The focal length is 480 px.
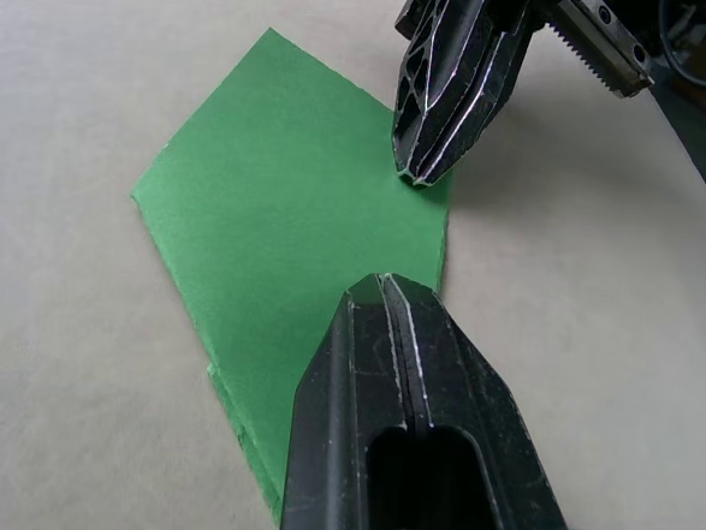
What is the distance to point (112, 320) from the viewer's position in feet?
0.286

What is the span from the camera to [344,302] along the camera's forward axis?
0.076 meters

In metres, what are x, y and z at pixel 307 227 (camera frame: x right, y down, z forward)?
(-0.010, -0.008, 0.106)

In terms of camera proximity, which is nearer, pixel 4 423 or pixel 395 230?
pixel 4 423

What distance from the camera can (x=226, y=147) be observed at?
111 mm

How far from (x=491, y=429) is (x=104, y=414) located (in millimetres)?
63

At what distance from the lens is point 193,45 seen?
0.460 feet

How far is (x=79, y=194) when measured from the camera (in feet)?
0.330

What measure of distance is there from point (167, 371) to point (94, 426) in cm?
1.4

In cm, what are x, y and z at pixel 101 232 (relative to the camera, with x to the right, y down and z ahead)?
(-5.2, -0.7, 9.7)

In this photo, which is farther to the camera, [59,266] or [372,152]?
[372,152]

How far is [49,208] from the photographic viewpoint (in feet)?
0.317

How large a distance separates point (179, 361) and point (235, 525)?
0.095 ft

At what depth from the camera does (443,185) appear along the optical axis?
136 mm

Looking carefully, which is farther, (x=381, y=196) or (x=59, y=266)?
(x=381, y=196)

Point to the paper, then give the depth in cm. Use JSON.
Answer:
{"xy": [274, 202], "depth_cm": 10.8}

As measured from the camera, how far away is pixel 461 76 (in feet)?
0.392

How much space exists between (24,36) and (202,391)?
0.356 feet
